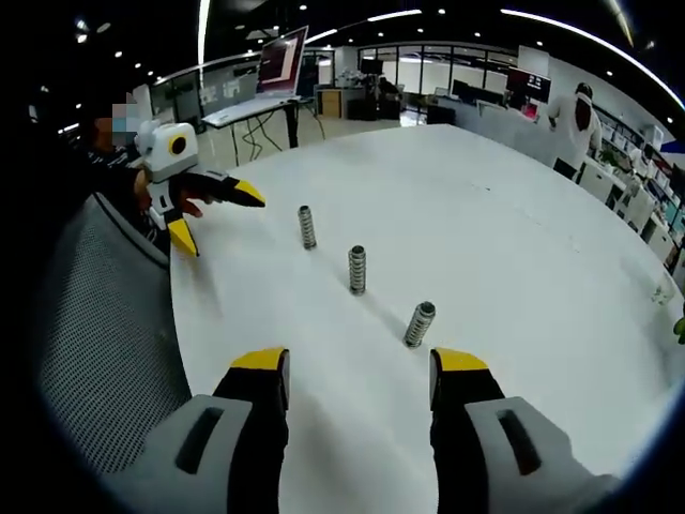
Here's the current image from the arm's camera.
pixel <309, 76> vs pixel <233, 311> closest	pixel <233, 311>
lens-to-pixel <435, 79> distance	3569 millimeters
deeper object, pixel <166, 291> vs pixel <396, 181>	pixel <396, 181>
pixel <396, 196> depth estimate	388 millimeters
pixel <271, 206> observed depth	373 millimeters
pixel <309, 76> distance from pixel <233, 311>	5603 millimeters
